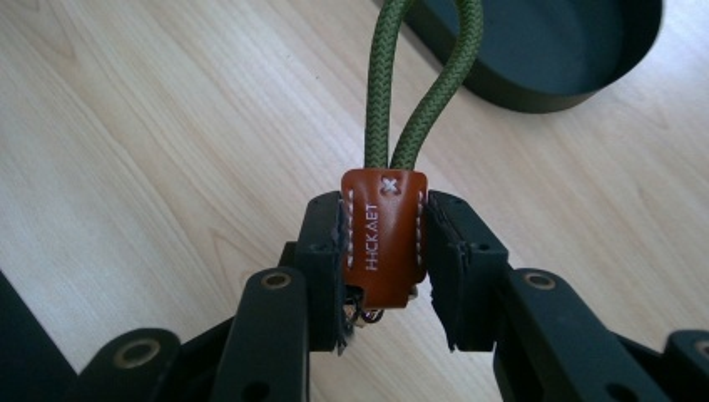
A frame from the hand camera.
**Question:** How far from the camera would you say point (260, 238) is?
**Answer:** 215 mm

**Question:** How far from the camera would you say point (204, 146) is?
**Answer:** 221 mm

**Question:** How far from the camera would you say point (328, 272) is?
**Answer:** 74 mm

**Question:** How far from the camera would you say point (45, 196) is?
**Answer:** 208 mm

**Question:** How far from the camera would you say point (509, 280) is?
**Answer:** 71 mm

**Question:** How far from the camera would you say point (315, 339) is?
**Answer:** 77 mm

